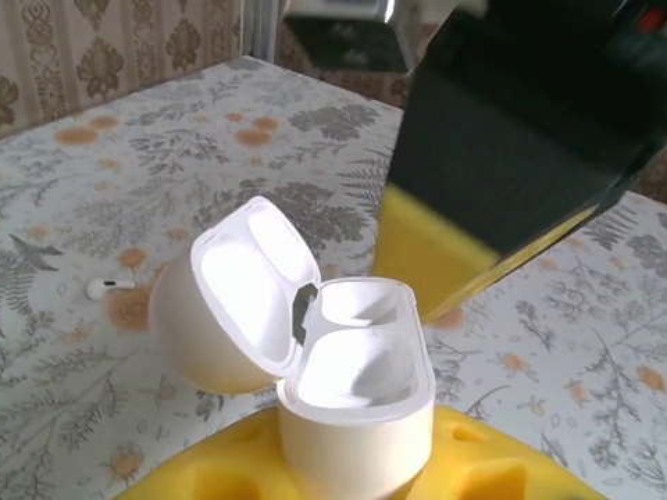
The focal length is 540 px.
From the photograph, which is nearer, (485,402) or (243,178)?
(485,402)

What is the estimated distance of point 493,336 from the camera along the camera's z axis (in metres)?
0.41

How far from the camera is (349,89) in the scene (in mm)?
832

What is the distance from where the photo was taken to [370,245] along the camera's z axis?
478 mm

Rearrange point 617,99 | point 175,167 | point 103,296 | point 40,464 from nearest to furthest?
point 617,99 → point 40,464 → point 103,296 → point 175,167

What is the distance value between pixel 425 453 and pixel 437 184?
3.16 inches

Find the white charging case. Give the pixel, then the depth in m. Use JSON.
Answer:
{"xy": [356, 432], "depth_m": 0.063}

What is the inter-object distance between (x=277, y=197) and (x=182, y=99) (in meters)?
0.24

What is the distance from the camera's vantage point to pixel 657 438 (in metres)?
0.35

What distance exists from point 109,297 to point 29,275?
6.2 cm

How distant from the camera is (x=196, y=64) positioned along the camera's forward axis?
0.79 meters

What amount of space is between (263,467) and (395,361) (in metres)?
0.02

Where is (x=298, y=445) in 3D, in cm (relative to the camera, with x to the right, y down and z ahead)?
(-0.4, 2.4, 6.7)

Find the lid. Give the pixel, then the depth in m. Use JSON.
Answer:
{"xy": [235, 300], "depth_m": 0.068}

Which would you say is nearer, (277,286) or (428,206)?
(277,286)

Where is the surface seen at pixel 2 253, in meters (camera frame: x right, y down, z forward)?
(-0.247, 0.003, 0.405)

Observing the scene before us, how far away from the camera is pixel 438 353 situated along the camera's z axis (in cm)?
38.6

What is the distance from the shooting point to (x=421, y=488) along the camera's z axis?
6.6 cm

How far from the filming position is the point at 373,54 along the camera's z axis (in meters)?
0.19
